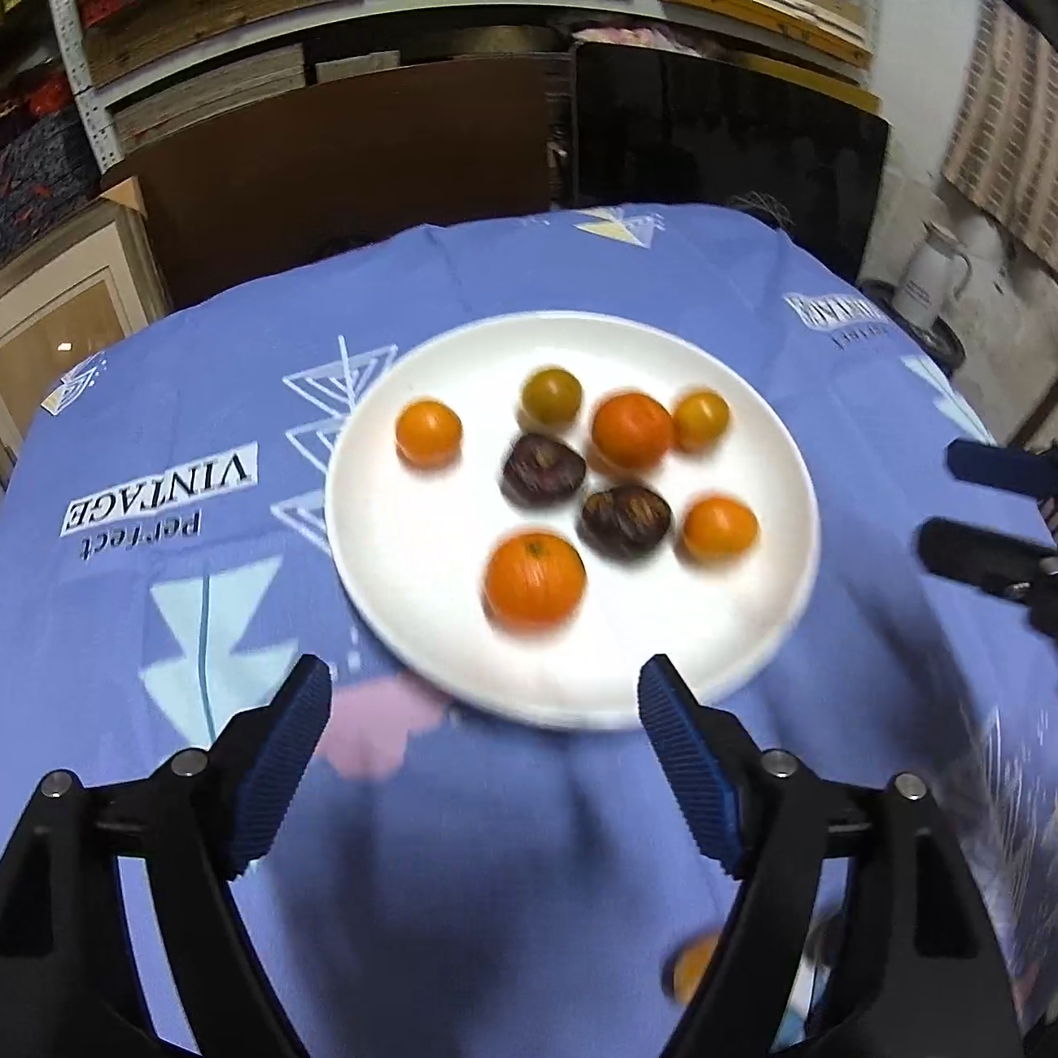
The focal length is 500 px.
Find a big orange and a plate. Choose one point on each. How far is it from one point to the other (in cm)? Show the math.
Big orange: at (535, 583), depth ≈ 20.0 cm
Plate: at (776, 619), depth ≈ 19.3 cm
Offset in the image plane ≈ 11.0 cm
Depth offset = 20.0 - 19.3 = 0.7 cm
Distance = √(offset in the image plane² + depth offset²) = √(11.0² + 0.7²) = 11.0 cm
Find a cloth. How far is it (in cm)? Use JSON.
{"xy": [124, 619], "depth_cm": 23.6}
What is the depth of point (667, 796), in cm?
18.7
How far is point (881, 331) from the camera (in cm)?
33.8
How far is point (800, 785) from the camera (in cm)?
6.2
